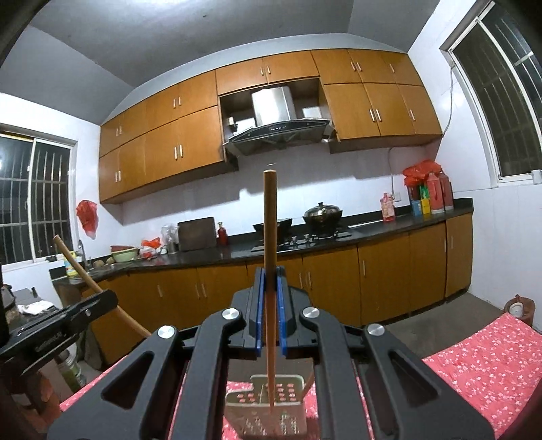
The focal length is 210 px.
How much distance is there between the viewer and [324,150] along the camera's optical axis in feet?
6.108

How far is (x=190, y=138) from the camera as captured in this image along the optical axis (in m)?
1.621

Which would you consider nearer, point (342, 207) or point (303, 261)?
point (303, 261)

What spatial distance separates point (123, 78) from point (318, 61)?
2046mm

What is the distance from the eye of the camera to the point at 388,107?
4.624ft

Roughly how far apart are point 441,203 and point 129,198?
3.200 meters

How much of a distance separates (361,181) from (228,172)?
1.279 m

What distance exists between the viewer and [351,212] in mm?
1839

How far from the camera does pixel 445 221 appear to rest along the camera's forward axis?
3.927 ft

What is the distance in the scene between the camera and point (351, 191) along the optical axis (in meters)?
1.836

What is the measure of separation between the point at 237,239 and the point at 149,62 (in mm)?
2121

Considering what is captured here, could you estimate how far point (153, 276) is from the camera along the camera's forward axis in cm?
148.9

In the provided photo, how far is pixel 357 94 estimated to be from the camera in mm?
1438

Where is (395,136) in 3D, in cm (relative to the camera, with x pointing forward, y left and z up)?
(144.1, -105.4, 70.8)

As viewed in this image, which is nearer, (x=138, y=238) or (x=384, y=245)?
(x=384, y=245)

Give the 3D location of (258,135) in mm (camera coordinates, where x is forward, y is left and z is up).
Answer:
(1498, 91, 639)

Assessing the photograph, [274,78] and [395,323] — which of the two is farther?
[274,78]

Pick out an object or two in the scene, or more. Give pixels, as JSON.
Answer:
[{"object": "thinner upright wooden stick", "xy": [270, 220]}]
